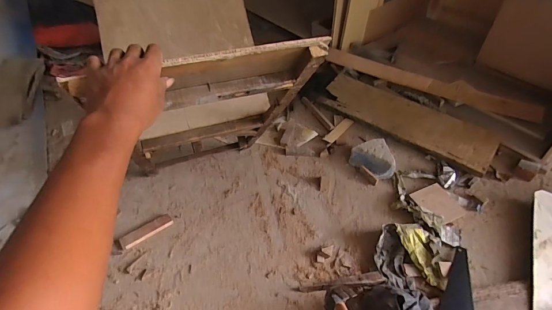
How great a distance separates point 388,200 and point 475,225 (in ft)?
0.82

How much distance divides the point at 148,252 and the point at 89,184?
709 mm

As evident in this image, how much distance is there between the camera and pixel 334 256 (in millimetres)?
873

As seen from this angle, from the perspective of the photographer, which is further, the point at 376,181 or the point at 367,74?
the point at 367,74

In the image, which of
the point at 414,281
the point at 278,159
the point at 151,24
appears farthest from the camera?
the point at 278,159

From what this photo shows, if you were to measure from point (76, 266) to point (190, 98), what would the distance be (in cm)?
32.4

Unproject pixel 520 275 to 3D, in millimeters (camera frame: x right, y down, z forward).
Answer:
(621, 307, 824)

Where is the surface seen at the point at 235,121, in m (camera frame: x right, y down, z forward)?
(-0.096, -0.080, 0.774)

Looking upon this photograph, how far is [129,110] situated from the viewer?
13.17 inches

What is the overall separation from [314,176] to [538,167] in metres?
0.72

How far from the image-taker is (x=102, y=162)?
0.28 metres

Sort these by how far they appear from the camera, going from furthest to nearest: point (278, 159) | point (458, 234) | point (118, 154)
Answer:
point (278, 159), point (458, 234), point (118, 154)

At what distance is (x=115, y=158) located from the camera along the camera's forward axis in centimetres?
29.2

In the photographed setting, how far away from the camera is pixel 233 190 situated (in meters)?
1.04

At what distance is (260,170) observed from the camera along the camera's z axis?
110.6cm

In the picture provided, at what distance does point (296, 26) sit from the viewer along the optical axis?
5.587 ft

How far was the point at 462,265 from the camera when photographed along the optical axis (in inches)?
32.95

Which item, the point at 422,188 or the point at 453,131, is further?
the point at 453,131

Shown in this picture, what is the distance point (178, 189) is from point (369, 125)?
72.9 centimetres

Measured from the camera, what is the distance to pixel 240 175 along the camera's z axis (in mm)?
1090

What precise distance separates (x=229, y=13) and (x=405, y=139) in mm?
753

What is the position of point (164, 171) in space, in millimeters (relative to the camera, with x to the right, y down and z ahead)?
(-378, 56, 1099)

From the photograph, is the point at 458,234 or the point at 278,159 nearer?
the point at 458,234
